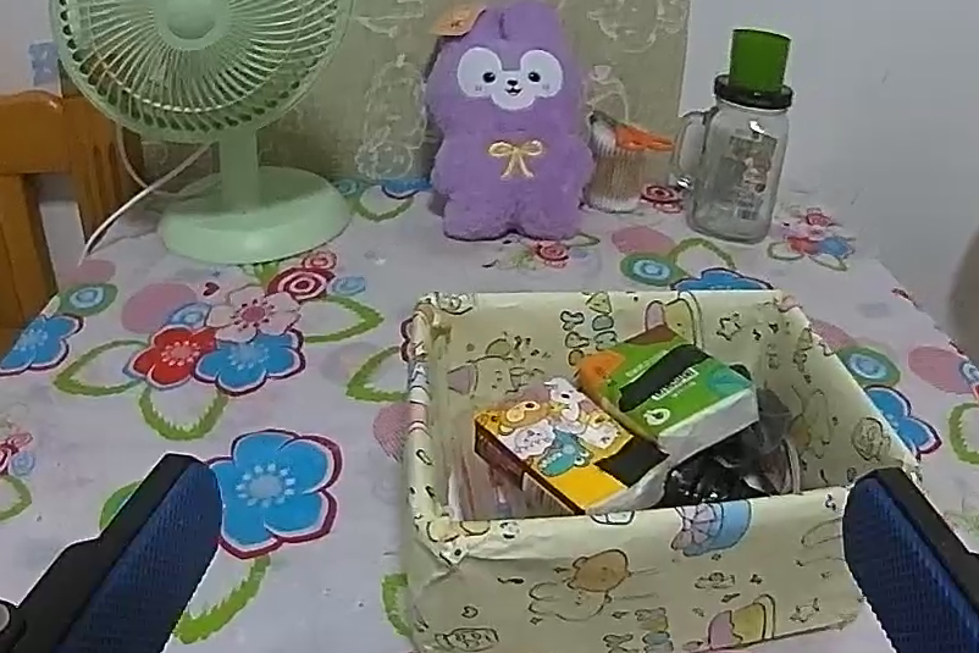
Q1. Does the purple plush toy measure wider than 20 centimetres across? True or false?
A1. false

Q2. Find which of the fabric box and the purple plush toy lies farther from the camera.
A2. purple plush toy

